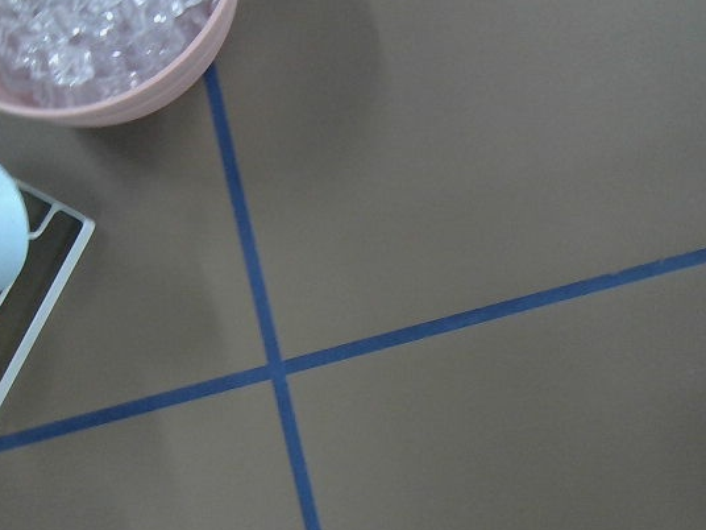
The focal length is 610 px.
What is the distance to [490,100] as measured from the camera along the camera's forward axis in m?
0.425

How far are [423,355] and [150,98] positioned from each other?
0.229 meters

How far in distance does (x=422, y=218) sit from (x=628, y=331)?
0.157m

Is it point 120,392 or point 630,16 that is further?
point 630,16

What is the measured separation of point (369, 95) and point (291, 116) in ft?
0.181

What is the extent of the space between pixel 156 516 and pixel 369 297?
200 millimetres

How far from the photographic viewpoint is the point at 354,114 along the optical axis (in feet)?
1.391

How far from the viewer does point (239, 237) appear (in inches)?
16.31

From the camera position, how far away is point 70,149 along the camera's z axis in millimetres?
421

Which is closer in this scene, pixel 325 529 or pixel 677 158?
pixel 325 529

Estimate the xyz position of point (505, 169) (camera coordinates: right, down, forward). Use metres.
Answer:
(0.103, -0.065, 0.420)

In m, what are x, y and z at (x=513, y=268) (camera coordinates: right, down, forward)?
(0.107, 0.002, 0.412)

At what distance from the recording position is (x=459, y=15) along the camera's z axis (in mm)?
431

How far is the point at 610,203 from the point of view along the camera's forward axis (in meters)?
0.417

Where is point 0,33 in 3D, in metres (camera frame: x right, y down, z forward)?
(-0.206, -0.135, 0.361)

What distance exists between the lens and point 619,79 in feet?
1.399

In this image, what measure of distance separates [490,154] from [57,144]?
0.971ft

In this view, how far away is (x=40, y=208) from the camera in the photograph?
40.9 centimetres

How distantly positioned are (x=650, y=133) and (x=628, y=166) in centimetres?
2.8

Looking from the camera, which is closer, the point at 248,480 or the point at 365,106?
the point at 248,480

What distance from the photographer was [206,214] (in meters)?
0.416
